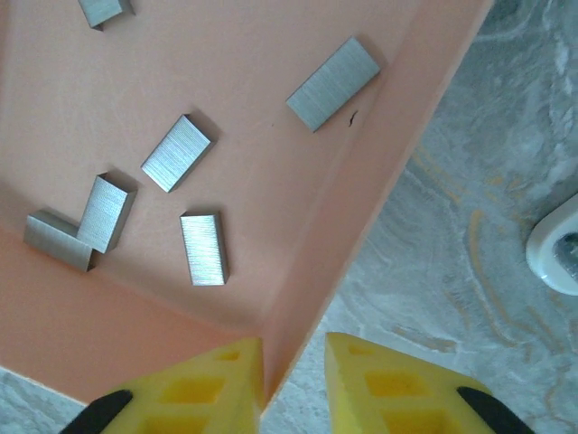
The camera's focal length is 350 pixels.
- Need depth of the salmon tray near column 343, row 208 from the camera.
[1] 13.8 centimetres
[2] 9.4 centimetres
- [2] 9.4 centimetres
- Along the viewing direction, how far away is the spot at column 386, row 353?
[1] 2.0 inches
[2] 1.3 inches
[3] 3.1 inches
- [3] 3.1 inches
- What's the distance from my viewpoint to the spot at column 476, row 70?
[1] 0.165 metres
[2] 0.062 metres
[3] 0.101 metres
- [3] 0.101 metres
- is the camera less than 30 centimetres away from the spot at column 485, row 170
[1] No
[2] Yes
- [2] Yes
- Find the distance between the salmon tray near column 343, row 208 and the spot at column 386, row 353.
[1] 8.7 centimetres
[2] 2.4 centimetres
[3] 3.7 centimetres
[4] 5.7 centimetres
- [3] 3.7 centimetres
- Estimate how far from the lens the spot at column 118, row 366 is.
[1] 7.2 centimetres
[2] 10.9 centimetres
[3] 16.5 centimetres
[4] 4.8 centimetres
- [2] 10.9 centimetres
